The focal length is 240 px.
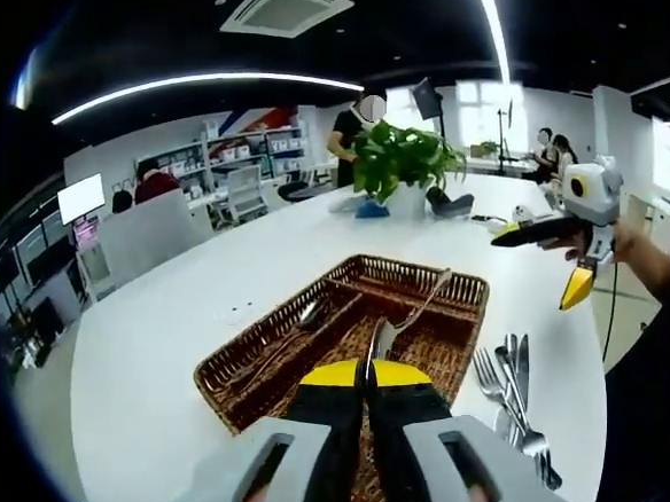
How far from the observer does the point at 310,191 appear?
1.75 m

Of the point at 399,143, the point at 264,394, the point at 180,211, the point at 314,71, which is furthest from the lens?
the point at 314,71

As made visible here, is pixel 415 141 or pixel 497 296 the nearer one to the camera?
pixel 497 296

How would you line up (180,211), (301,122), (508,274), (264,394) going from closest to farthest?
(264,394) → (508,274) → (180,211) → (301,122)

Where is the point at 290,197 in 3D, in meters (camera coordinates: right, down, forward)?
(-0.318, -0.380, 1.689)

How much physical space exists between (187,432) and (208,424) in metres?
0.03

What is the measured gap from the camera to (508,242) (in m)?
0.28

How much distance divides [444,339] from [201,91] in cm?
460.2

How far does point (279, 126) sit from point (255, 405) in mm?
5385

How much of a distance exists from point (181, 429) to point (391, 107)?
515.7 centimetres

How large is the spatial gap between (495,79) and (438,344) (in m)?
5.31

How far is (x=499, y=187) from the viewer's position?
109.4cm

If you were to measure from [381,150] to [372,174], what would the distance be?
3.08 inches

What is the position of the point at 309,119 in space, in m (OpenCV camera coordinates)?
(-0.656, -3.070, 5.077)

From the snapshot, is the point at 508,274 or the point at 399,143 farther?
the point at 399,143

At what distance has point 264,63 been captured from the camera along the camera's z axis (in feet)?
9.22

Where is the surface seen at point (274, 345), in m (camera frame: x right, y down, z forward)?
(-0.087, 0.132, 0.317)

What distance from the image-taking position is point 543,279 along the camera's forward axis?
1.104 feet

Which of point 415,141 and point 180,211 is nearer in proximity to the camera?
point 415,141

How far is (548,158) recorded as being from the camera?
2.31 m

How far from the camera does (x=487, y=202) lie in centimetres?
83.6

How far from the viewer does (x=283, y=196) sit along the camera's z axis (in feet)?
5.79

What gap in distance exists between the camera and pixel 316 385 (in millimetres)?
84
